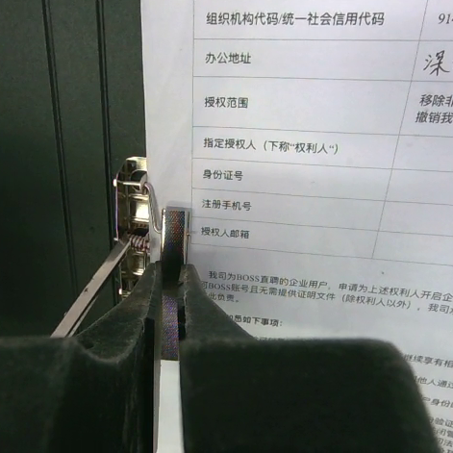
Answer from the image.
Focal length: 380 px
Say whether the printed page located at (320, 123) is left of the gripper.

nope

